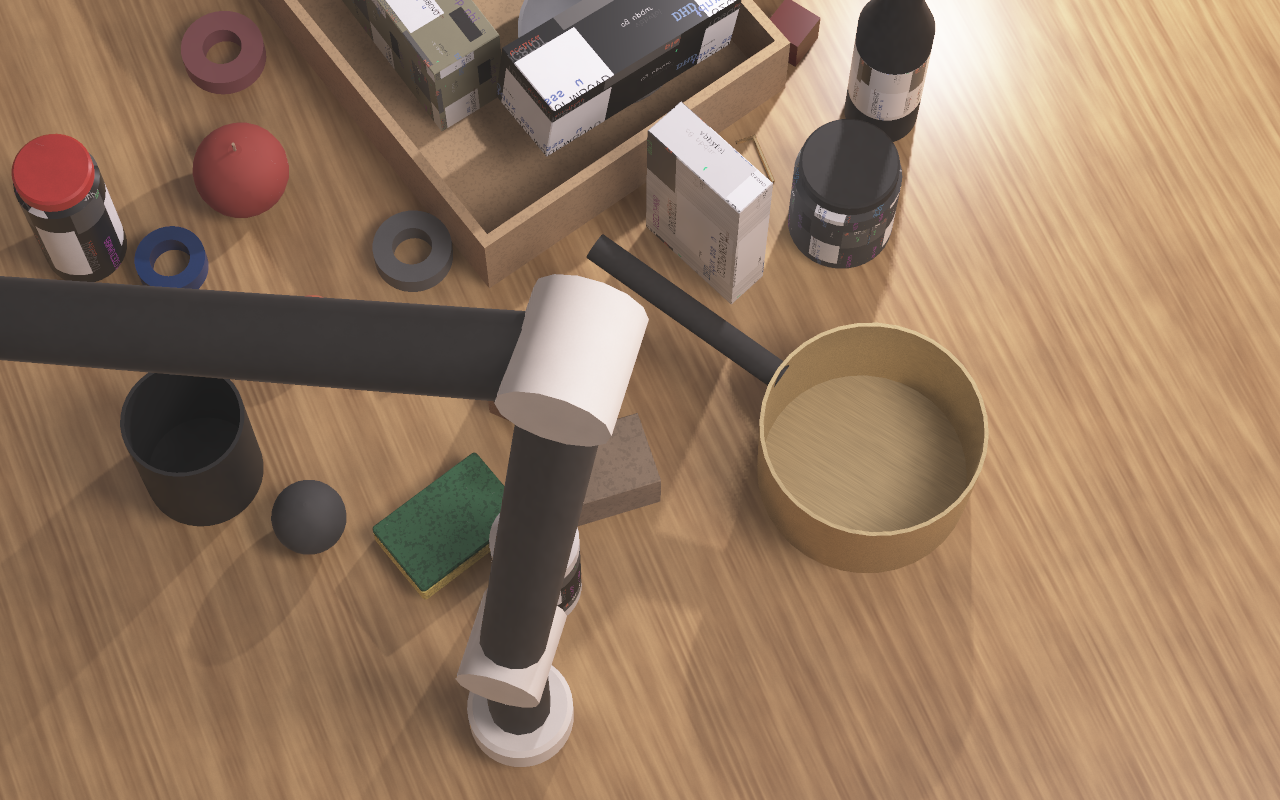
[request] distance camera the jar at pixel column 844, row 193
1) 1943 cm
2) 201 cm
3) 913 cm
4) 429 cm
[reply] 2
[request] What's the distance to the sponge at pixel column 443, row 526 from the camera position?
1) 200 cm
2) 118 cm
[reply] 1
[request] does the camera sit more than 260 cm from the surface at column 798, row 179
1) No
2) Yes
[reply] 1
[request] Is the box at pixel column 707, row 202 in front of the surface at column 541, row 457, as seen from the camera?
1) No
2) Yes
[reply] 1
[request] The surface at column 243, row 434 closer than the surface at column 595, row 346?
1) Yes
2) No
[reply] 2
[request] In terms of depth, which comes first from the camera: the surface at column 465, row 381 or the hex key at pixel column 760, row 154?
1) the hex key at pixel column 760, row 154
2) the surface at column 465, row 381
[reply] 2
